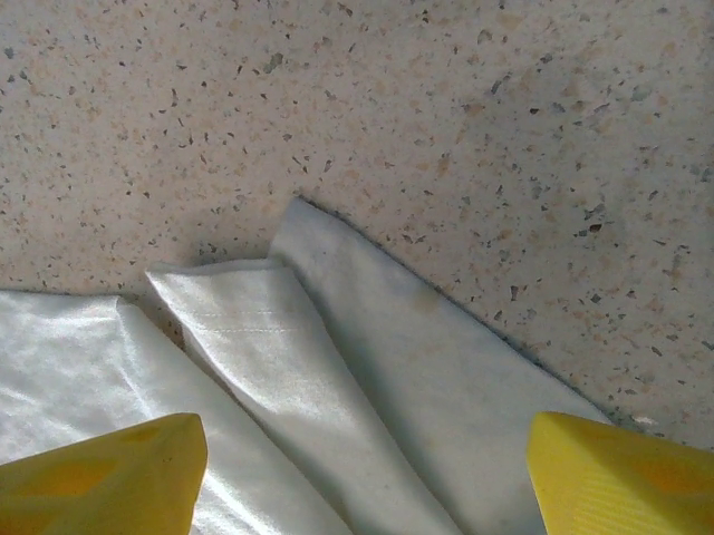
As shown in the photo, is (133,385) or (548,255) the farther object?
(133,385)

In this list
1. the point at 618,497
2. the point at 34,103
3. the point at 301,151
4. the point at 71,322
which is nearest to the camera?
the point at 618,497

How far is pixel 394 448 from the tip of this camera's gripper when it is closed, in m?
0.07

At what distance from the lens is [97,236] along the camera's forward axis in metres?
0.17

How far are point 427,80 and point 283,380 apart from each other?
0.372 ft

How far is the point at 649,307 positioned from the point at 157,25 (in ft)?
0.55

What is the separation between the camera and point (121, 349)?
0.614 ft

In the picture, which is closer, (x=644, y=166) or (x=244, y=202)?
(x=644, y=166)

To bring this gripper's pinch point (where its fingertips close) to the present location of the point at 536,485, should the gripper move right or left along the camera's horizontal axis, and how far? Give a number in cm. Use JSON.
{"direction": "right", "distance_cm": 3.6}

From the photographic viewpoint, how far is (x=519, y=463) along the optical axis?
0.14 meters

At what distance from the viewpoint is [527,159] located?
116 millimetres

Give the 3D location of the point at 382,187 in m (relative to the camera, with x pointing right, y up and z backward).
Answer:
(0.007, 0.025, -0.131)

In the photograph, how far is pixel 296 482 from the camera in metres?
0.18

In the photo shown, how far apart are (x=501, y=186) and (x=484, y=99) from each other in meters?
0.02

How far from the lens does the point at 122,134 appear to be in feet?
0.51

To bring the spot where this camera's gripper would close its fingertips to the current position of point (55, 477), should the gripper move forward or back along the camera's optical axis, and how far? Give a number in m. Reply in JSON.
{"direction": "back", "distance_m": 0.023}

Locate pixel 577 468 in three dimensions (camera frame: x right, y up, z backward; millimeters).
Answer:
(37, -33, -73)

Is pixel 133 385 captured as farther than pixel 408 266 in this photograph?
Yes

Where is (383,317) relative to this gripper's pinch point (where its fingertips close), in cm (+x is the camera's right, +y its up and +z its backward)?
(0.7, 2.0, -5.1)

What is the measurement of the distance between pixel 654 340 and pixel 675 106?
0.06m

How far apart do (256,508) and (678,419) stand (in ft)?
0.51

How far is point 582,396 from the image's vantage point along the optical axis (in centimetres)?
13.1

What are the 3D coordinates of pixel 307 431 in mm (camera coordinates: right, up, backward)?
(-20, -62, -169)

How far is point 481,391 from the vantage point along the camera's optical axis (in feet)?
0.46

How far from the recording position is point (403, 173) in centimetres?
12.7

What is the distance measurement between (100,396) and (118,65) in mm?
145

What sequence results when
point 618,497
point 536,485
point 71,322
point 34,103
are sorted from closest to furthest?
point 618,497, point 536,485, point 34,103, point 71,322
